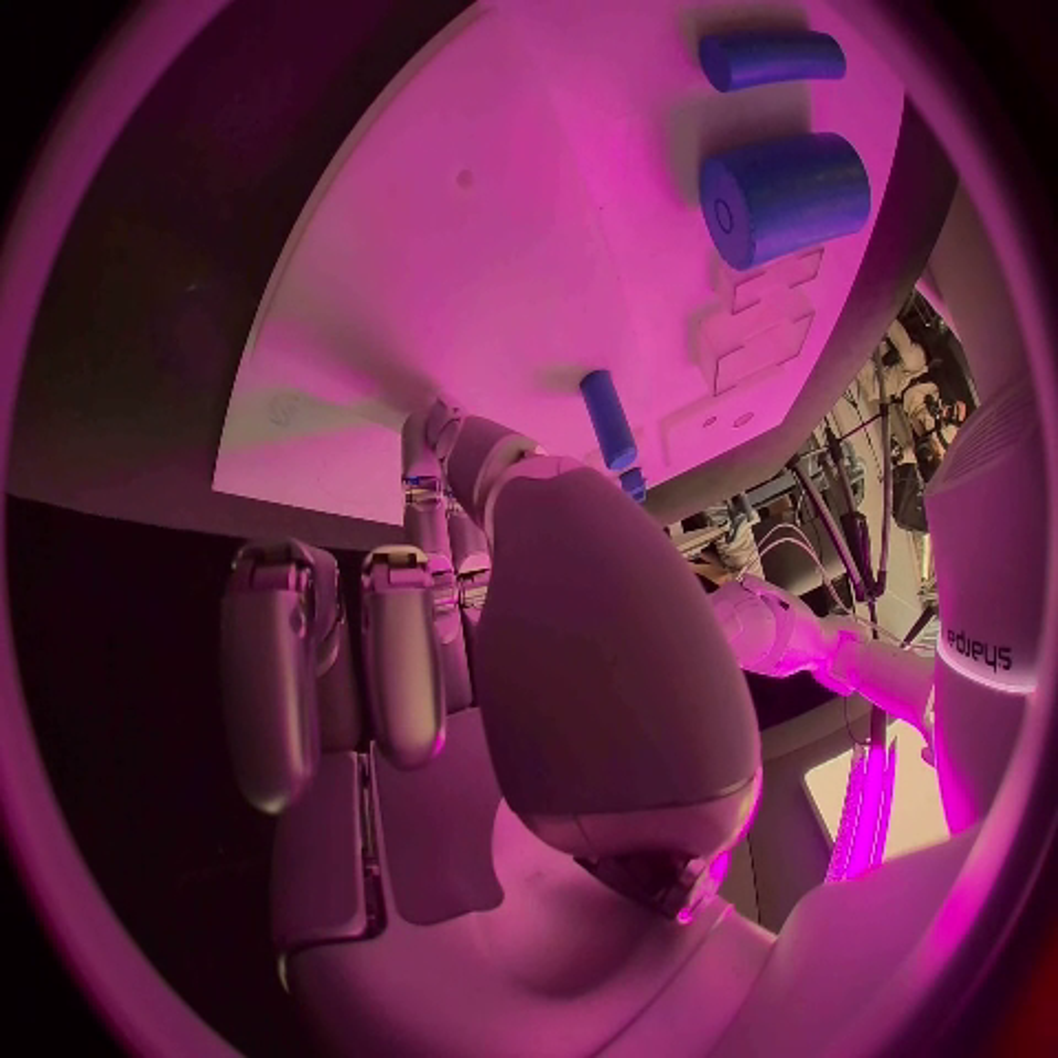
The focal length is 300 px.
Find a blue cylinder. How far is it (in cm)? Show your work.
Location: (605, 406)
Edge pixels: (593, 371), (625, 467)
Apparent span = √((625 - 593)² + (467 - 371)²) = 101 px
Physical span ≈ 4.2 cm
Depth = focal length · physical span / apparent span = 300 · 4.2 / 101 = 12.5 cm
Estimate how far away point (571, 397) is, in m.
0.166
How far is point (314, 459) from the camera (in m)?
0.145
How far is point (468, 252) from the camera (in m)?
0.082
